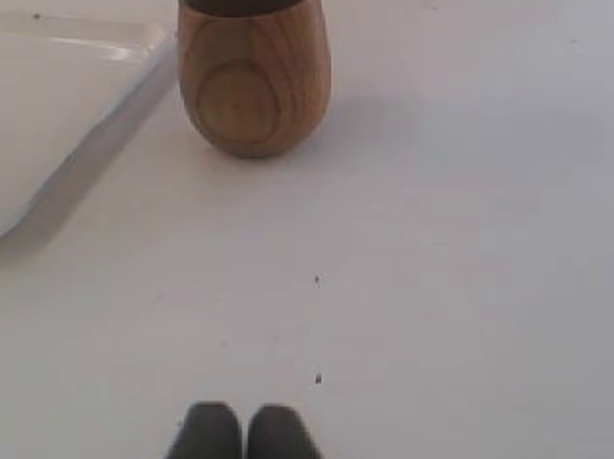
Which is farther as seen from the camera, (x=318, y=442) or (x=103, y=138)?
(x=103, y=138)

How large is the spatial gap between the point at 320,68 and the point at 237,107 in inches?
1.82

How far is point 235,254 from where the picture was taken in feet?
1.369

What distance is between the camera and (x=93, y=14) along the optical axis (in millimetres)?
655

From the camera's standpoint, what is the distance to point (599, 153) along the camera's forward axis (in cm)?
46.6

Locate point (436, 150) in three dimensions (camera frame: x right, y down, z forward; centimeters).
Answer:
(6.4, -3.9, 47.8)

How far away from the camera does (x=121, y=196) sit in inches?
18.15

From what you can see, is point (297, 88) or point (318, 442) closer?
point (318, 442)

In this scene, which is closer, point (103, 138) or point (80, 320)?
point (80, 320)

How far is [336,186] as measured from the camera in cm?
45.6

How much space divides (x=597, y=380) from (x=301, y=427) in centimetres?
10.5

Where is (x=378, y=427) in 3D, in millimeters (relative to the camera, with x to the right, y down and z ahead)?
(24, 68, 330)

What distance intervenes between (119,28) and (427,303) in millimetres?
319

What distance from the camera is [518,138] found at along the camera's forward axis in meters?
0.482

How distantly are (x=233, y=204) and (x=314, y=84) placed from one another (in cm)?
7.1

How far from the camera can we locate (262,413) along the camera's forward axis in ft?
1.097

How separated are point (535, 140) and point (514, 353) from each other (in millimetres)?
155

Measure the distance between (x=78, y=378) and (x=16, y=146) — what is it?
19.4cm

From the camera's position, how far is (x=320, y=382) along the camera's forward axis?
349 millimetres

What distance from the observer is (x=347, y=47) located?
583mm

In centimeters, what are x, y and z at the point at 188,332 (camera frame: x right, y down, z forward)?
(-4.7, 4.1, 37.5)
